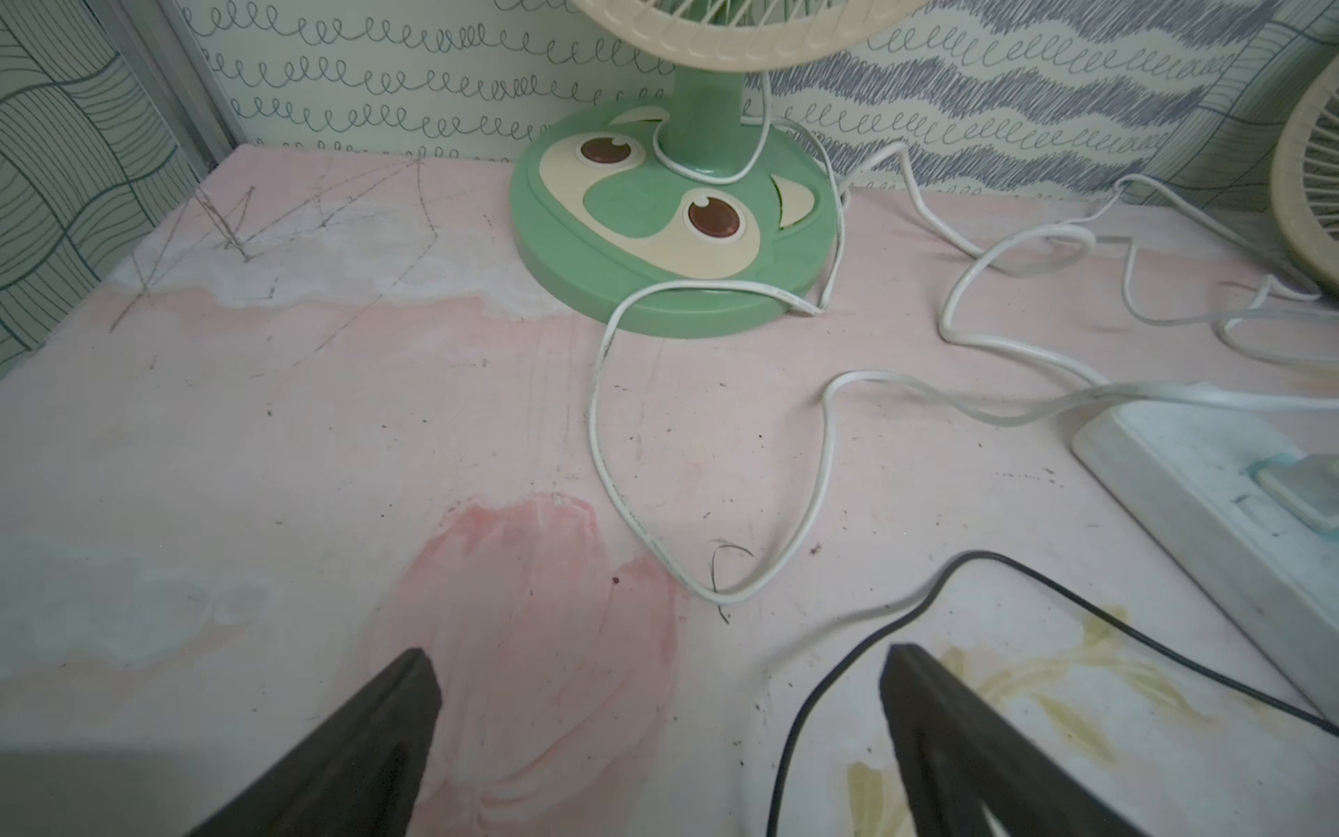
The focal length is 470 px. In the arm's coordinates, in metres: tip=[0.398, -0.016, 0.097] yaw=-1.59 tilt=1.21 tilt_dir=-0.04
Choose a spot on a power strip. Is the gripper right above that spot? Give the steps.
Power strip: at (1174, 457)
Going straight down, the gripper lands at: (647, 748)
Gap right in the picture ≈ 0.239 m
Gap up in the picture ≈ 0.101 m
Picture right, in the arm's axes = (cos(yaw), sin(yaw)) = (cos(-1.59), sin(-1.59)) = (-0.019, -1.000)
Picture up, in the arm's axes = (-sin(yaw), cos(yaw)) = (1.000, -0.019)
Move = gap right × picture right + gap up × picture up = 0.239 × (-0.019, -1.000) + 0.101 × (1.000, -0.019) = (0.096, -0.241) m
Target = tip + move = (0.398, -0.016) + (0.096, -0.241) = (0.494, -0.257) m
Distance to move = √(0.096² + (-0.241)²) = 0.259 m
Lined up (within 0.02 m)? 0.259 ≥ 0.02, so no
